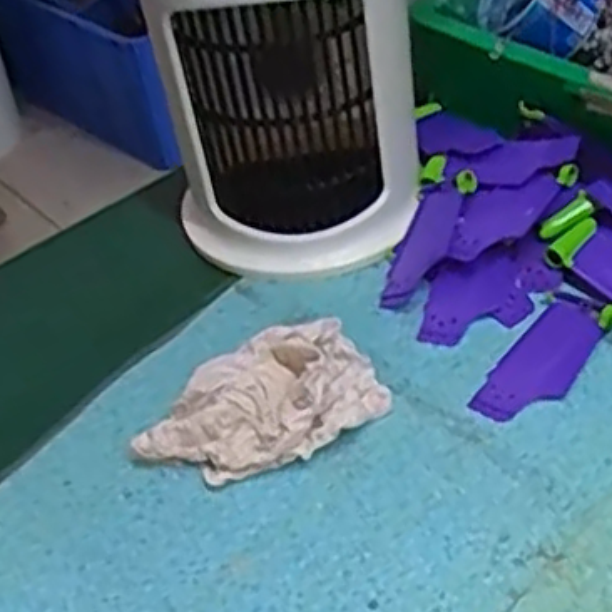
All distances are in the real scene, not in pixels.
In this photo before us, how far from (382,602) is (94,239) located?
0.30 meters

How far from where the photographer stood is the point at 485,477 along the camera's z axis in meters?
0.44

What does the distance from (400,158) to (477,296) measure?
92 millimetres

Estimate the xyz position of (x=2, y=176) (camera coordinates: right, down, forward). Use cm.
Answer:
(-62.4, -26.9, 214.8)

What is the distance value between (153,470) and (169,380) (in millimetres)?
68

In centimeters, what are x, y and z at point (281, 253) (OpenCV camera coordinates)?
(-1.3, -2.9, 56.0)

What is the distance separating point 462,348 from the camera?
1.648 feet

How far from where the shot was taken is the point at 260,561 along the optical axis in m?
0.43

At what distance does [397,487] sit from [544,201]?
19.2cm

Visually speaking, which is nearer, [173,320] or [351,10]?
[351,10]

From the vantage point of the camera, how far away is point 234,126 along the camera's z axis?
1.707 feet

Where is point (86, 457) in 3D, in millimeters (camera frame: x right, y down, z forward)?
(-102, 71, 485)

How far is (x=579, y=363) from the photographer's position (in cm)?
48.2

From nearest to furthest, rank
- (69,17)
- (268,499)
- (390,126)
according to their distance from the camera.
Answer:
(268,499) → (390,126) → (69,17)

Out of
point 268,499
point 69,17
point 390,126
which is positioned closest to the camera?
point 268,499

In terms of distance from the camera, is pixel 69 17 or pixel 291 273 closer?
pixel 291 273

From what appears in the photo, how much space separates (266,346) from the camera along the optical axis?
491 mm

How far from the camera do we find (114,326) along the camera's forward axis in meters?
0.54

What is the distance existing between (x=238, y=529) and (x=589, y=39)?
13.68 inches

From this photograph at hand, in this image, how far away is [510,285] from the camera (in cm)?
52.0

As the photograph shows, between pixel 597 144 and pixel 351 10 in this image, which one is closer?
pixel 351 10

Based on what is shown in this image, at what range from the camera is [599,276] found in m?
0.51

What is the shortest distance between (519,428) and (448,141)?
0.21 meters
